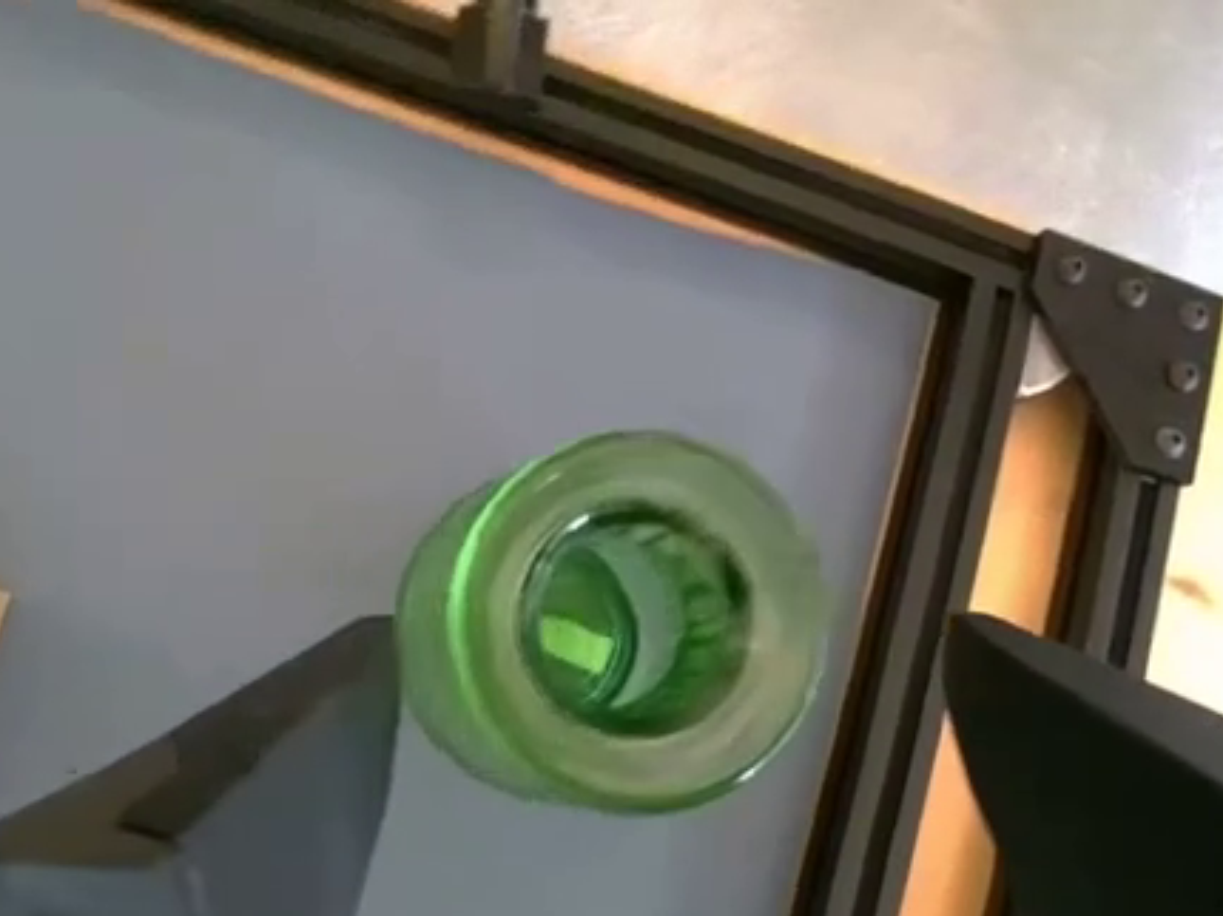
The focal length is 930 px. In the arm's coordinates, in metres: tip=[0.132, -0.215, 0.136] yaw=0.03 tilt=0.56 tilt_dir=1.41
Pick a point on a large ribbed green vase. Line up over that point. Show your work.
Large ribbed green vase: at (612, 550)
Going straight down, the gripper lands at: (625, 669)
Gap right in the picture ≈ -0.001 m
Gap up in the picture ≈ 0.017 m
Picture right, in the arm's axes = (cos(yaw), sin(yaw)) = (cos(0.03), sin(0.03)) = (1.000, 0.030)
Picture up, in the arm's axes = (-sin(yaw), cos(yaw)) = (-0.030, 1.000)
Move = gap right * picture right + gap up * picture up = -0.001 * (1.000, 0.030) + 0.017 * (-0.030, 1.000) = (-0.002, 0.017) m
New position = tip + move = (0.132, -0.215) + (-0.002, 0.017) = (0.130, -0.198) m
Length of the move = sqrt((-0.002)^2 + 0.017^2) = 0.017 m
Already lined up (within 0.02 m)? 0.017 < 0.02, so yes
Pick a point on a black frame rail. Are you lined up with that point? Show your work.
Black frame rail: at (467, 66)
Going straight down, the gripper lands at: (625, 669)
Gap right in the picture ≈ -0.025 m
Gap up in the picture ≈ 0.162 m
Picture right, in the arm's axes = (cos(yaw), sin(yaw)) = (cos(0.03), sin(0.03)) = (1.000, 0.030)
Picture up, in the arm's axes = (-sin(yaw), cos(yaw)) = (-0.030, 1.000)
Move = gap right * picture right + gap up * picture up = -0.025 * (1.000, 0.030) + 0.162 * (-0.030, 1.000) = (-0.030, 0.161) m
New position = tip + move = (0.132, -0.215) + (-0.030, 0.161) = (0.102, -0.054) m
Length of the move = sqrt((-0.030)^2 + 0.161^2) = 0.164 m
Lined up (within 0.02 m)? 0.164 >= 0.02, so no
